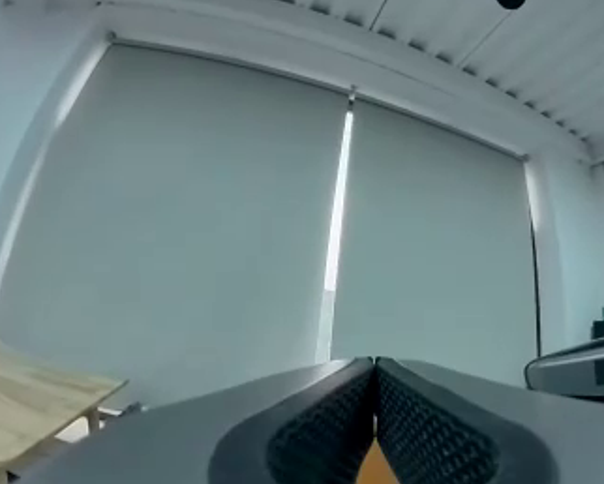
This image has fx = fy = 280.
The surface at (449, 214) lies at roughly 176.3 cm from the camera.
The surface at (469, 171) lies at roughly 188.0 cm from the camera.
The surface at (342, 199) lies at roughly 165.8 cm from the camera.
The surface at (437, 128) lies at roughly 191.1 cm from the camera.
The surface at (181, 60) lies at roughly 166.6 cm from the camera.
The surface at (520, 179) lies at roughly 199.0 cm from the camera.
